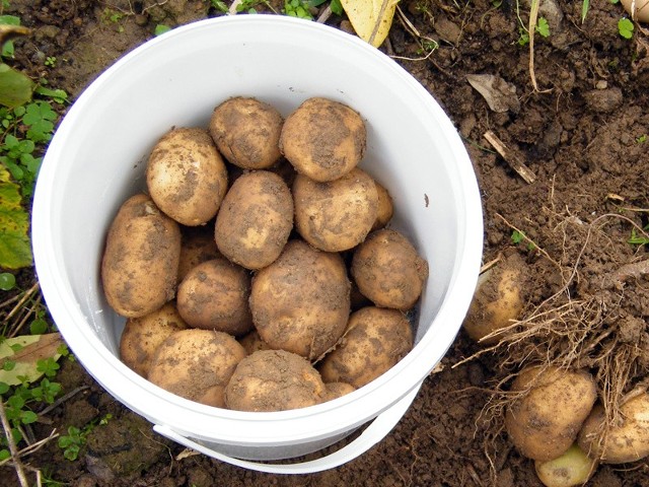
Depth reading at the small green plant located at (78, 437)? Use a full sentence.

In camera coordinates, the small green plant located at (78, 437) has a depth of 85 cm.

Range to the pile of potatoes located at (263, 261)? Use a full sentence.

The distance between the lens and the pile of potatoes located at (263, 261) is 74 cm.

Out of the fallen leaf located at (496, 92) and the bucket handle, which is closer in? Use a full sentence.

Of the fallen leaf located at (496, 92) and the bucket handle, nearest the camera position is the bucket handle.

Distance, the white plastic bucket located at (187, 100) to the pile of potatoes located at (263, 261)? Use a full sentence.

The real-world distance between the white plastic bucket located at (187, 100) and the pile of potatoes located at (263, 261) is approximately 14 cm.

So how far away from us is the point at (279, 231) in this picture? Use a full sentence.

In this image, the depth of the point at (279, 231) is roughly 74 cm.

